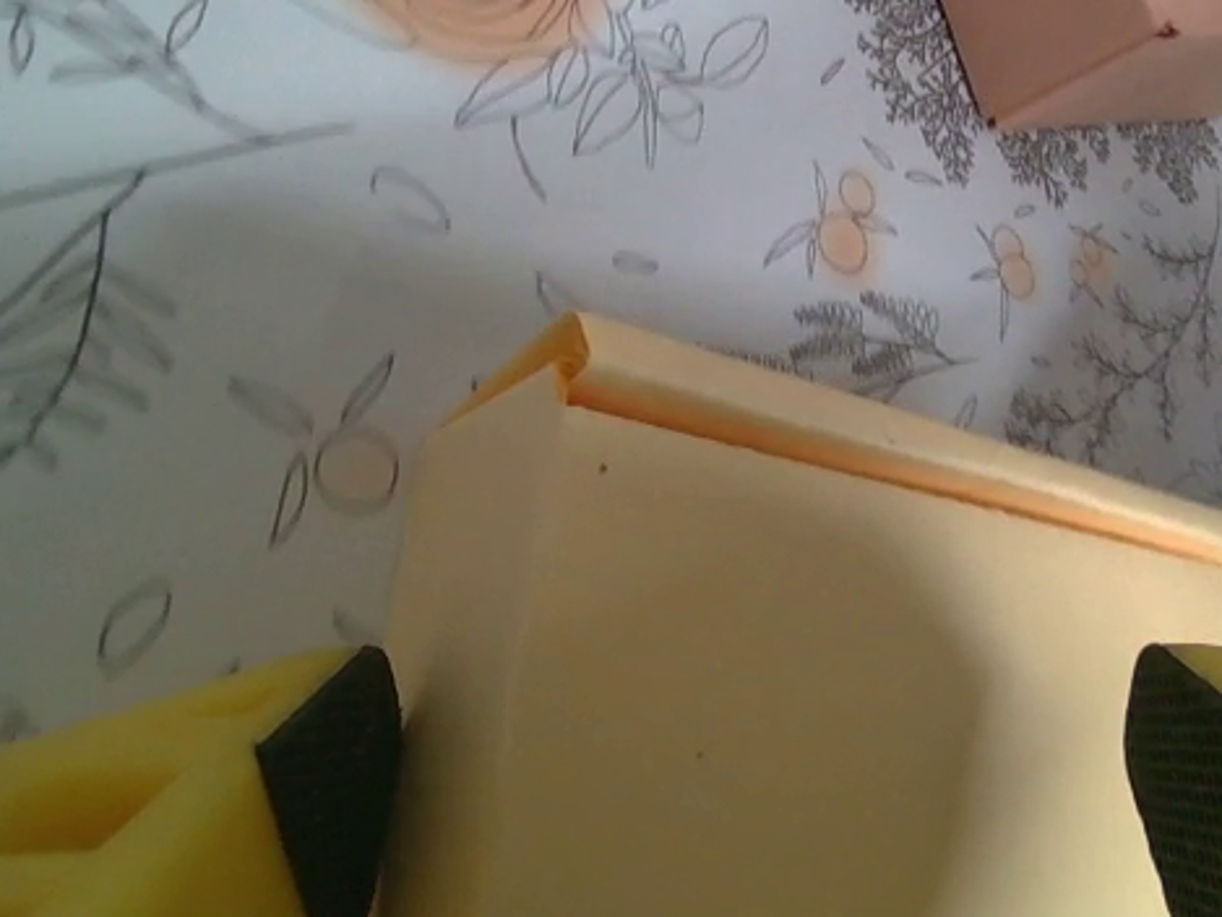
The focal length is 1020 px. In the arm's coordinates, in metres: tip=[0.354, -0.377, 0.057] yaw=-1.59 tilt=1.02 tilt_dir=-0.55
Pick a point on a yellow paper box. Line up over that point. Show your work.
Yellow paper box: at (816, 689)
Spot straight below the gripper: (765, 695)
Error right in the image ~ 0.002 m
Error up in the image ~ 0.001 m
Image right, in the arm's axes = (cos(yaw), sin(yaw)) = (cos(-1.59), sin(-1.59)) = (-0.019, -1.000)
Image up, in the arm's axes = (-sin(yaw), cos(yaw)) = (1.000, -0.019)
Move = error right * image right + error up * image up = 0.002 * (-0.019, -1.000) + 0.001 * (1.000, -0.019) = (0.001, -0.002) m
New position = tip + move = (0.354, -0.377) + (0.001, -0.002) = (0.355, -0.379) m
Distance to move = sqrt(0.001**2 + (-0.002)**2) = 0.002 m
Lined up already (within 0.02 m)? 0.002 < 0.02, so yes
